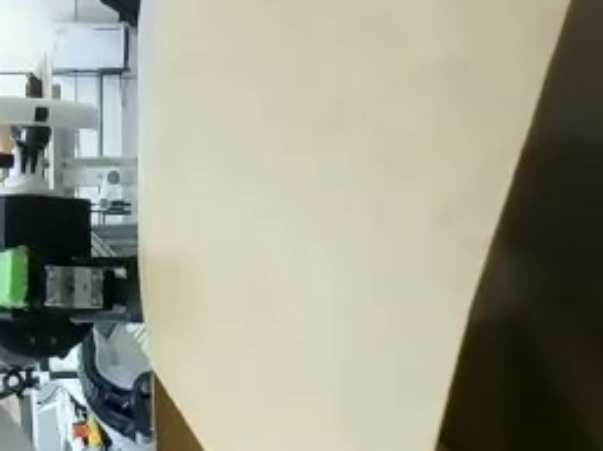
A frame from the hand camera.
For the point at (601, 136) and the point at (386, 311), how much farther from the camera is the first? (Unit: centimeters) A rough figure will do.
6 cm

Depth of the point at (71, 22) from the viewer? (Unit: centimeters) A rough figure will do.
533 cm

How far off is the point at (426, 89) from whoever took this picture? (Unit: centimeters) A rough figure will do.
16 cm

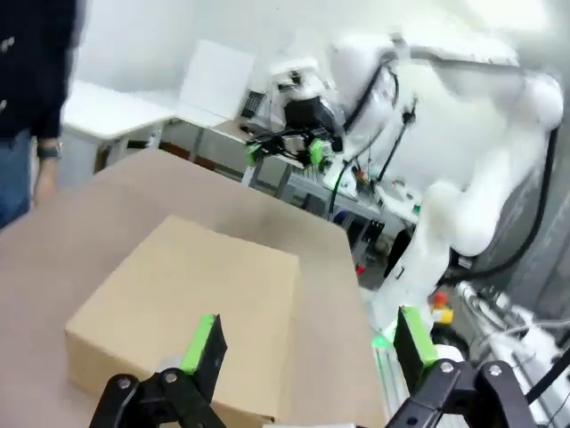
For the point at (503, 281) and the point at (216, 81), how much farther from the camera is the first? (Unit: centimeters) A rough figure will do.
75 cm

Depth of the point at (160, 195) from the viewer? (Unit: centimeters) A rough figure will do.
61 cm

How far off is the point at (239, 131) from whoever took this picture? (Unit: centimeters) A rough figure will do.
179 cm

